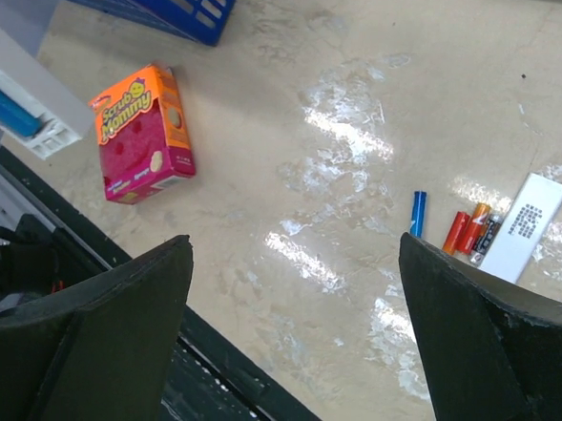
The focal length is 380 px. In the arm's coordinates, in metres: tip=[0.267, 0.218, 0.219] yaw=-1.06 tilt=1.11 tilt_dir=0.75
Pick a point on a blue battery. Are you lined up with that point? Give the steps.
Blue battery: at (418, 225)
Where the gripper would land if lowered straight down: (394, 255)
Error right in the image ≈ 0.022 m
Error up in the image ≈ 0.025 m
Image right, in the arm's axes = (cos(yaw), sin(yaw)) = (cos(-1.06), sin(-1.06)) = (0.489, -0.872)
Image up, in the arm's axes = (-sin(yaw), cos(yaw)) = (0.872, 0.489)
Move = error right · image right + error up · image up = 0.022 · (0.489, -0.872) + 0.025 · (0.872, 0.489) = (0.033, -0.007) m
Goal = tip + move = (0.267, 0.218) + (0.033, -0.007) = (0.300, 0.211) m
Length of the move = √(0.033² + (-0.007)²) = 0.034 m
Lined up (within 0.02 m)? 0.034 ≥ 0.02, so no
